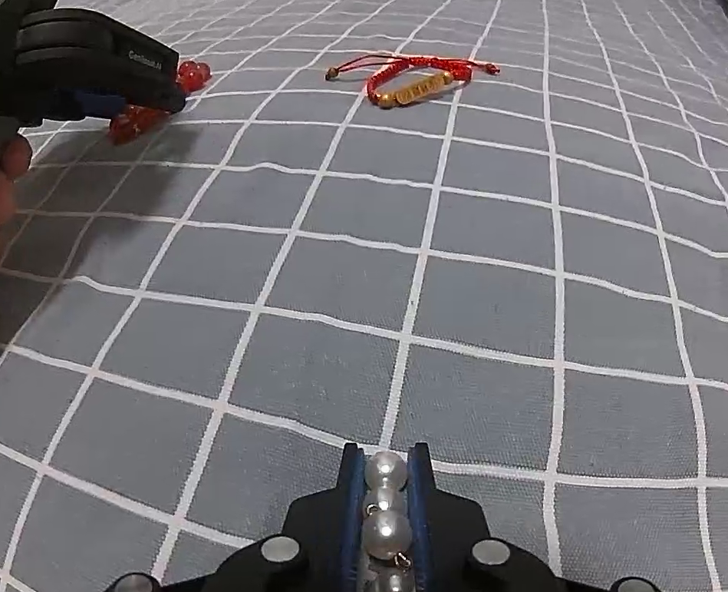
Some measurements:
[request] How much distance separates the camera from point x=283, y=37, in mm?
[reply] 329 mm
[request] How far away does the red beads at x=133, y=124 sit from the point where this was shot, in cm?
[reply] 23.2 cm
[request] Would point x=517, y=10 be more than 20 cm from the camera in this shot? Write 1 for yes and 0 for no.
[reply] 1
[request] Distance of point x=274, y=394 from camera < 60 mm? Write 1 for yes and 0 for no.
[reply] 0
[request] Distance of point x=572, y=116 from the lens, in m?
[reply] 0.232 m
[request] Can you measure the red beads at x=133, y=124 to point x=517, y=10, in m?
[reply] 0.384 m
